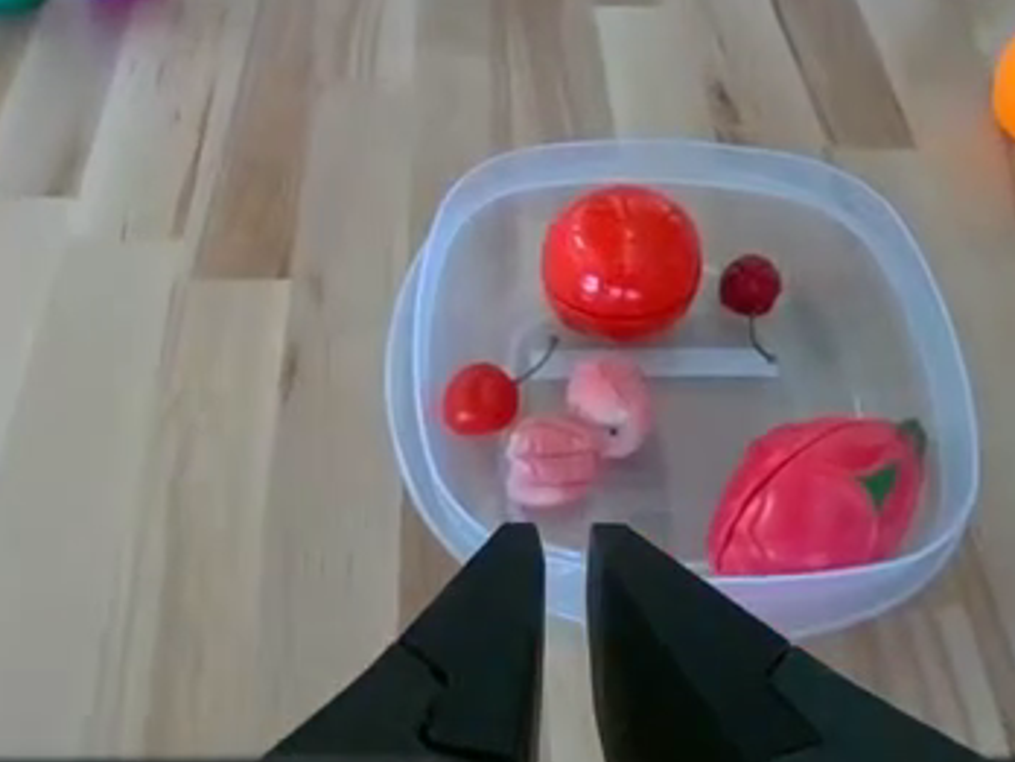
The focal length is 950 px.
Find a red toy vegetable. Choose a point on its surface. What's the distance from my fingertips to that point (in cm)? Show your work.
Where the fingertips would meet: pixel (582, 574), depth ≈ 11.0 cm
Red toy vegetable: pixel (821, 497), depth ≈ 26.6 cm
Forward = object depth − fingertip depth = 26.6 − 11.0 = 15.6 cm
Right of the fingertips ≈ 8.2 cm
Down from the fingertips ≈ 0.6 cm
Distance = √(forward² + right² + down²) = √(15.6² + 8.2² + 0.6²) = 17.6 cm
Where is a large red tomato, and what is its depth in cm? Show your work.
Pixel: (619, 240)
Edge pixels: (543, 262), (701, 262)
Size in the image = 701 − 543 = 158 px
Physical size ≈ 5.2 cm
Distance = focal length × physical size / size in the image = 950 × 5.2 / 158 = 31.3 cm
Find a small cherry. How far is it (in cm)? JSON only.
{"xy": [751, 278], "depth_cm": 33.8}
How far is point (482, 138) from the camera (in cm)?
40.7
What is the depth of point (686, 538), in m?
0.309
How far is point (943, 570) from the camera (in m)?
0.307
